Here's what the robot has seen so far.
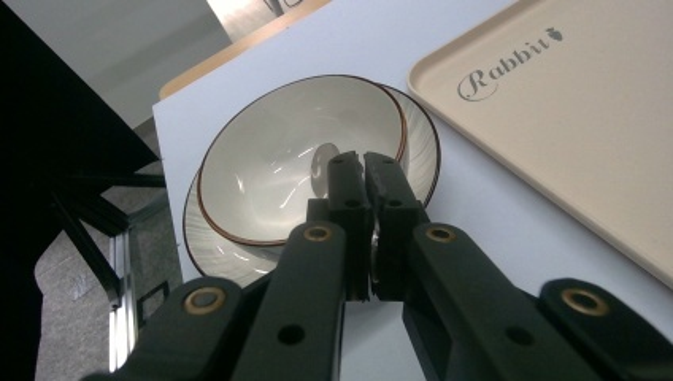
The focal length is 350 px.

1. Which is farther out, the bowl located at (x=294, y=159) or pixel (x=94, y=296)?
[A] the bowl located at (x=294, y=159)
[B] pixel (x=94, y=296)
B
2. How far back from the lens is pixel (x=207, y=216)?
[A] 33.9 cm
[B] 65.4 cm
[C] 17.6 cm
C
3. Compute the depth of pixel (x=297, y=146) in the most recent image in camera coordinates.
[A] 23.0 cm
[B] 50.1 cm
A
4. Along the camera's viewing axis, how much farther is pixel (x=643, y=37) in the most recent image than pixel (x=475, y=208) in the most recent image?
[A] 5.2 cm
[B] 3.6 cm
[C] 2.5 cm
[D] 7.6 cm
B
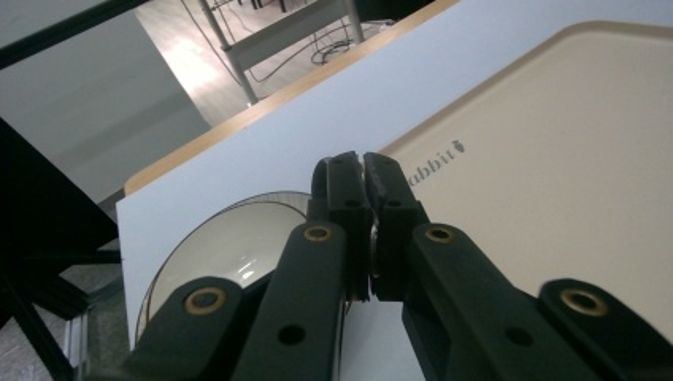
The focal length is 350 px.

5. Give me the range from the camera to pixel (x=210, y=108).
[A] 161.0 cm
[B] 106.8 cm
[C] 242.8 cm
C
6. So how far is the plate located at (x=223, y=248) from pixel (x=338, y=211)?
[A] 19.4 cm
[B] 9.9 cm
A
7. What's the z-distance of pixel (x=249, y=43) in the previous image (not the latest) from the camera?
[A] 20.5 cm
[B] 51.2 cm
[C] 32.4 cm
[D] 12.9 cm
B
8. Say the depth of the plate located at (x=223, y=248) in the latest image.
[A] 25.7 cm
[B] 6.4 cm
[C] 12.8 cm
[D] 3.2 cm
A
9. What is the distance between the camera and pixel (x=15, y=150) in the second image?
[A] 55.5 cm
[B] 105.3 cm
B
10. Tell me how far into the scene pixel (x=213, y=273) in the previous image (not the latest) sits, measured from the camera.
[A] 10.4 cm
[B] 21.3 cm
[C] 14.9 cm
B
